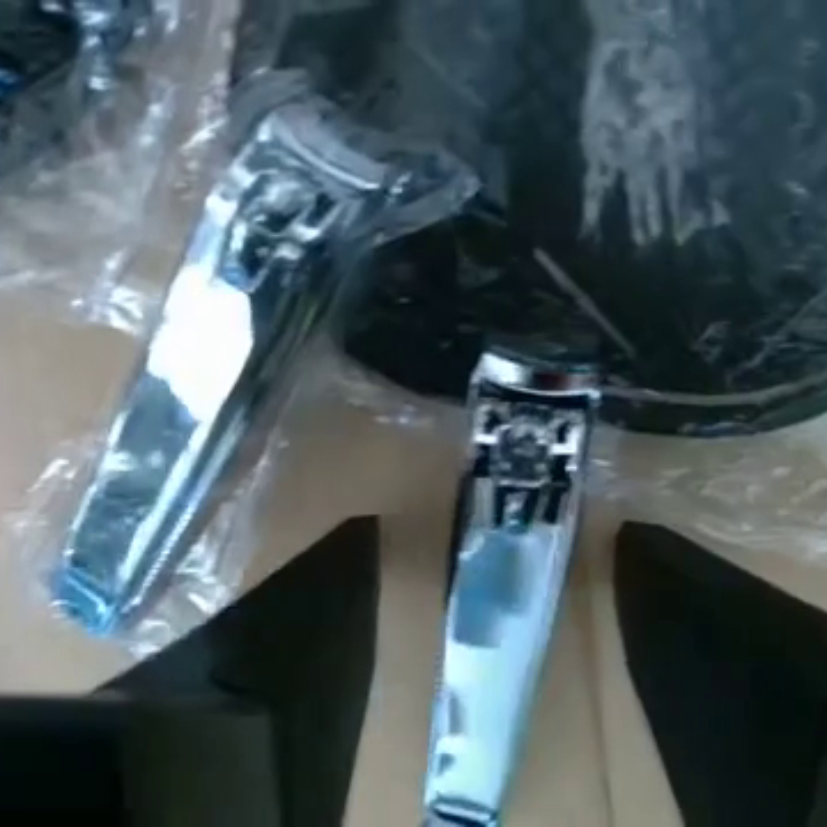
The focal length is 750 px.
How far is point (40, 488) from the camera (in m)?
0.089
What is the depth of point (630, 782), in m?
0.100
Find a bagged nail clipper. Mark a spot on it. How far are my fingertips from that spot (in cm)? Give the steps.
Where the fingertips would meet: at (500, 544), depth ≈ 10.9 cm
Bagged nail clipper: at (506, 540), depth ≈ 7.7 cm
Forward = object depth - fingertip depth = 7.7 - 10.9 = -3.2 cm
Right of the fingertips ≈ -0.2 cm
Down from the fingertips ≈ -0.6 cm
Straight-line distance = √(forward² + right² + down²) = √((-3.2)² + (-0.2)² + (-0.6)²) = 3.3 cm
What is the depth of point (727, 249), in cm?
7.4
